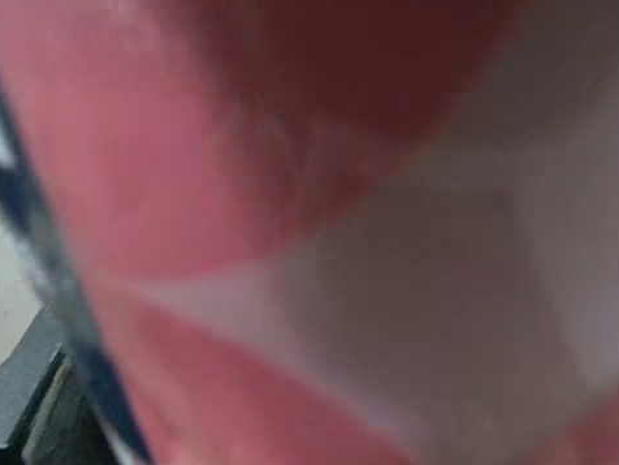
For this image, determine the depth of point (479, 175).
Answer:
4.9 cm
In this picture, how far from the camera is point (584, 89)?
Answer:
4.9 cm
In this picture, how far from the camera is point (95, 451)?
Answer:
6.5 cm
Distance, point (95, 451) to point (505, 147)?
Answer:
6.1 cm
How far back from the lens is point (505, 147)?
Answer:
4.9 cm
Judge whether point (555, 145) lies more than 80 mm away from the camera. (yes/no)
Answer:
No
